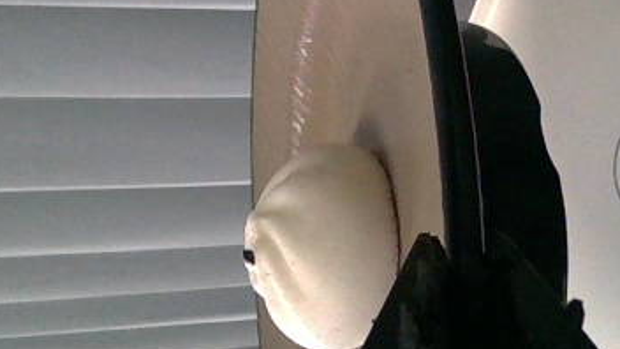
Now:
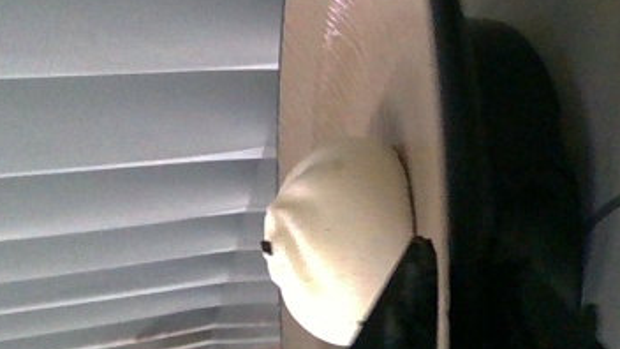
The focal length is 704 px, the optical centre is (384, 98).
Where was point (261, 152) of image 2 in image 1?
hidden
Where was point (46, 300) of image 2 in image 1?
[183, 317]
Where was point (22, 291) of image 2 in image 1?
[165, 306]
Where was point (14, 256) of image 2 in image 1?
[167, 268]
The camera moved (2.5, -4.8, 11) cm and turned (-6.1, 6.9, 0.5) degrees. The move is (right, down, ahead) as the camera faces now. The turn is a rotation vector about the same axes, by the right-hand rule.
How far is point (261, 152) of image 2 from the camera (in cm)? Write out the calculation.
Match in image 1: hidden, so can't triangulate
Estimated depth: about 65.3 cm
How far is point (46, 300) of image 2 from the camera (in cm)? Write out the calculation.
Match in image 1: (183, 317)
Lens distortion: small
With the camera's turn undone = (183, 317) rotated by (6.1, -6.9, -0.5) degrees = (96, 247)
Shift in y = 247 - 300 = -53 px
Pixels from centre = 247 - 98 = 149 px
Depth = (focal length * move down - pixels from centre * move ahead) / shift = (704 * (-4.8) - 149 * 11) / (-53) = (-3379.2 - 1639) / (-53) = -5018.2 / (-53) = 94.7 cm
